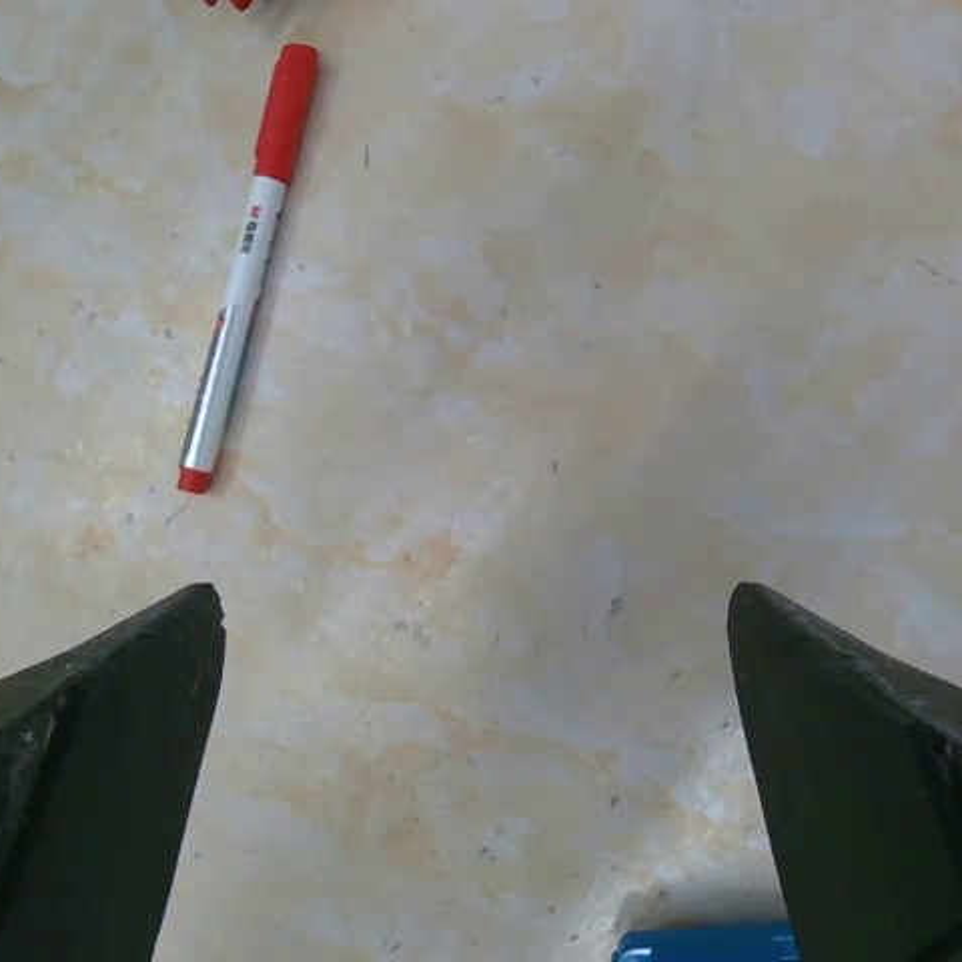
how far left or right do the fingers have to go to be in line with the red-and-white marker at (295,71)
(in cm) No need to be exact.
6 to the left
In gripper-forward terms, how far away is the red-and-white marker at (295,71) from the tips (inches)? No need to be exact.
8
